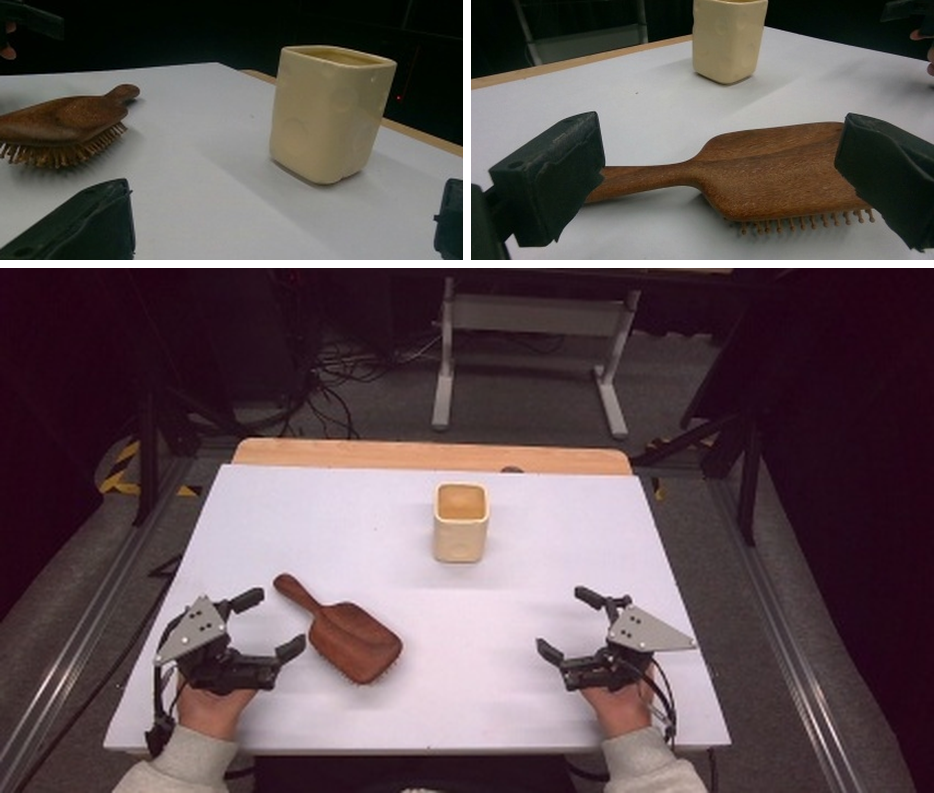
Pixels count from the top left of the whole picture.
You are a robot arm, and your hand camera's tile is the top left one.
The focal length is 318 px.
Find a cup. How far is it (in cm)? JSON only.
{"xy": [331, 115], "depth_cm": 25.1}
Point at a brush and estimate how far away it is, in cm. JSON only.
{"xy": [59, 128], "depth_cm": 24.5}
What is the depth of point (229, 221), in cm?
23.8
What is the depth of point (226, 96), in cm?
50.4
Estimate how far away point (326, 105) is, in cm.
24.9
